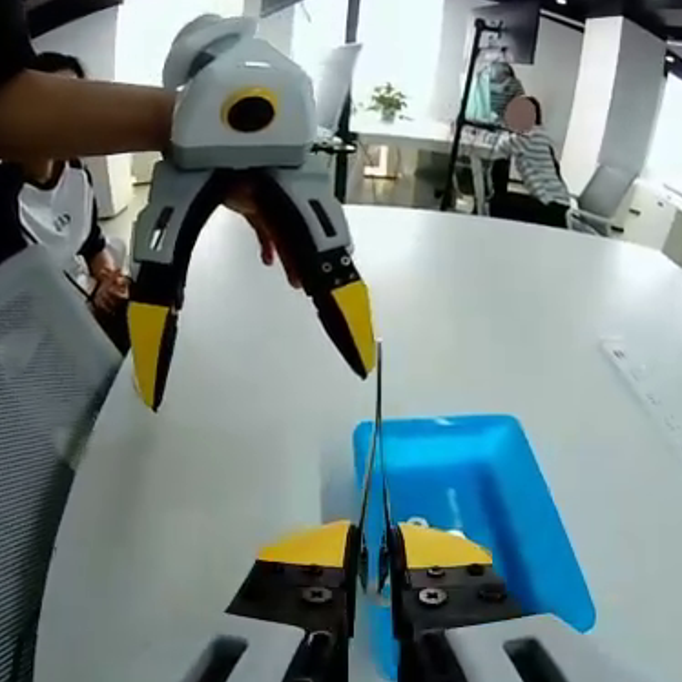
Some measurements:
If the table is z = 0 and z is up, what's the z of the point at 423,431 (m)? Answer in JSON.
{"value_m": 0.045}
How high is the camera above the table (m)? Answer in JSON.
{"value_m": 0.249}
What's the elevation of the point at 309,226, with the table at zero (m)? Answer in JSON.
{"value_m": 0.175}
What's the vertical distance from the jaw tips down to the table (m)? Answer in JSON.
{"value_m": 0.123}
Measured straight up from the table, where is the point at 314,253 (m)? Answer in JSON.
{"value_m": 0.164}
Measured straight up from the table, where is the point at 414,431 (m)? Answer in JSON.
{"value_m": 0.045}
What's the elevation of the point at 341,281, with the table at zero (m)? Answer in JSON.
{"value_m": 0.153}
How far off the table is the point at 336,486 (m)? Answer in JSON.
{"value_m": 0.000}
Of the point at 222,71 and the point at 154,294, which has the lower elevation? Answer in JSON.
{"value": "point at 154,294"}
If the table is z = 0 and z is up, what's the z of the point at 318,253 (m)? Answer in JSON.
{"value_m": 0.164}
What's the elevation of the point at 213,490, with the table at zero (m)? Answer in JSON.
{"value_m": 0.000}
